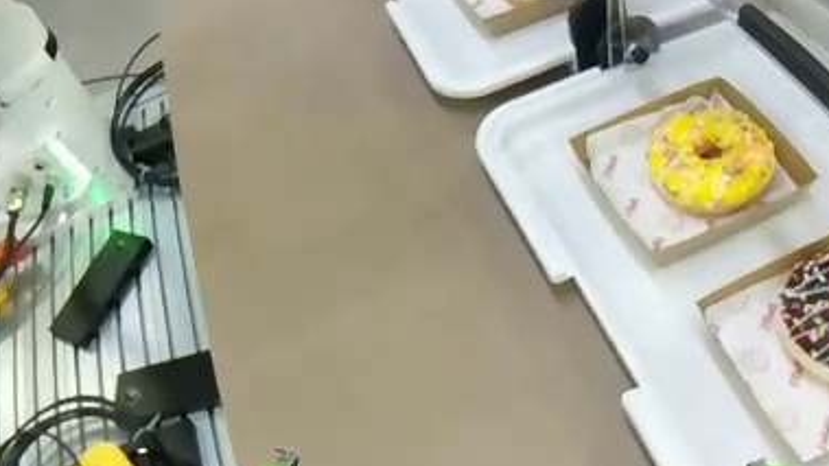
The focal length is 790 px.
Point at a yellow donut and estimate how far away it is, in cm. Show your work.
Location: (711, 160)
Edges: (648, 160), (775, 160)
Apparent size = 775 − 648 = 127 px
Real size ≈ 9.5 cm
Depth = focal length × real size / apparent size = 790 × 9.5 / 127 = 59.1 cm
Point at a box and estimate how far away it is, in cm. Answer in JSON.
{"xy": [679, 235], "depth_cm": 56.3}
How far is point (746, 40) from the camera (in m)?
0.663
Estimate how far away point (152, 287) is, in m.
0.838
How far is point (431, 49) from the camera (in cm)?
71.2
